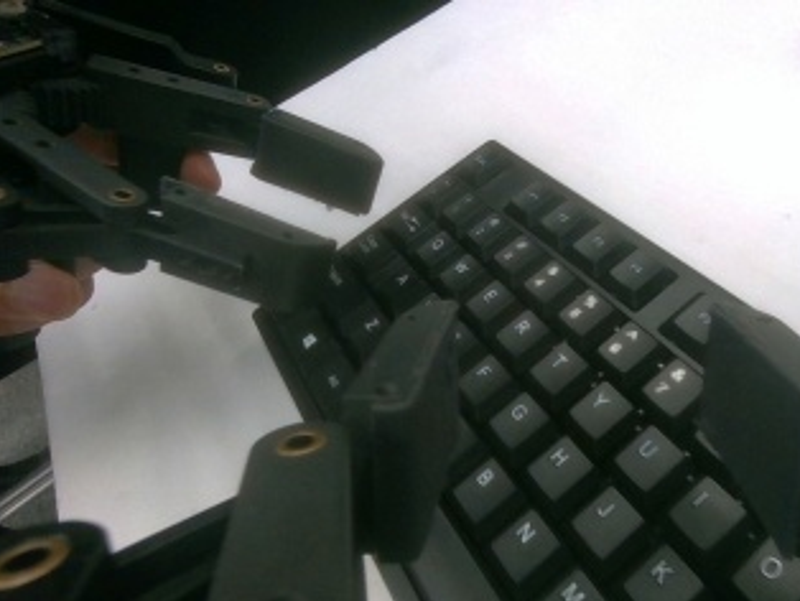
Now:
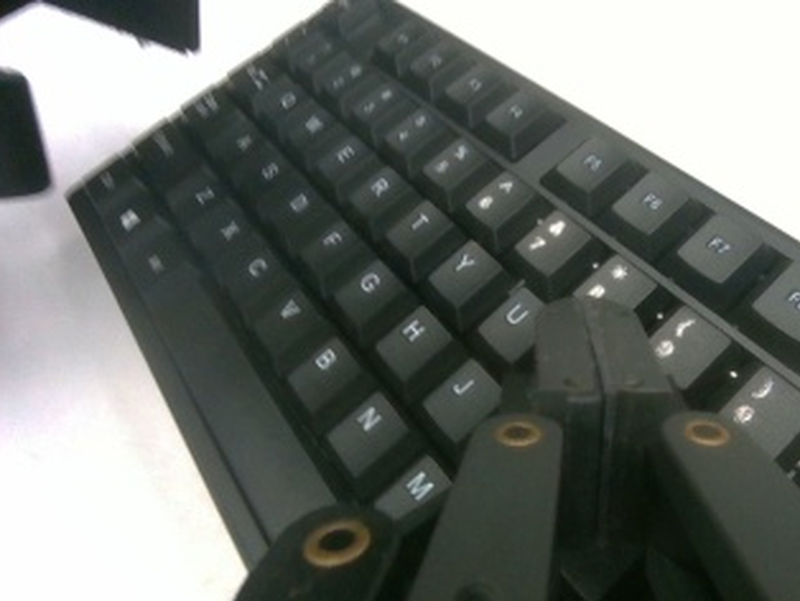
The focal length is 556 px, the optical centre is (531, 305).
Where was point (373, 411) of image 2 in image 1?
[528, 526]
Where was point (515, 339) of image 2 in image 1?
[648, 471]
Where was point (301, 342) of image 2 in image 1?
[462, 459]
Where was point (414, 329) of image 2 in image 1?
[559, 456]
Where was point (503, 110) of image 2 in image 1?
[625, 266]
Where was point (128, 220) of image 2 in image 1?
[308, 341]
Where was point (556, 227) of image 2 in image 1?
[677, 374]
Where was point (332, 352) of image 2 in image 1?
[490, 471]
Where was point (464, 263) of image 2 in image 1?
[600, 401]
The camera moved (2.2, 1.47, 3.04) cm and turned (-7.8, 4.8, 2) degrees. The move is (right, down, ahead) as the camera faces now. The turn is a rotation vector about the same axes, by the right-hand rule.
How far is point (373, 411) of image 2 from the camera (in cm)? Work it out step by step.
In image 1: (528, 526)
Lens distortion: small
Corrected for the turn = (528, 526) rotated by (7.8, -4.8, -2) degrees = (488, 444)
Parallax in x = 488 - 373 = 115 px
Pixels from centre = 488 - 531 = -43 px
Depth = (focal length × move right - pixels from centre × move ahead) / parallax = (556 × 2.2 - (-43) × 3.04) / 115 = (1223.2 - (-130.72)) / 115 = 1353.92 / 115 = 11.8 cm
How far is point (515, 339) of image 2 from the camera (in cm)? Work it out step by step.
In image 1: (648, 471)
Lens distortion: small
Corrected for the turn = (648, 471) rotated by (7.8, -4.8, -2) degrees = (601, 386)
Parallax in x = 601 - 515 = 86 px
Pixels from centre = 601 - 531 = 70 px
Depth = (focal length × move right - pixels from centre × move ahead) / parallax = (556 × 2.2 - 70 × 3.04) / 86 = (1223.2 - 212.8) / 86 = 1010.4 / 86 = 11.7 cm
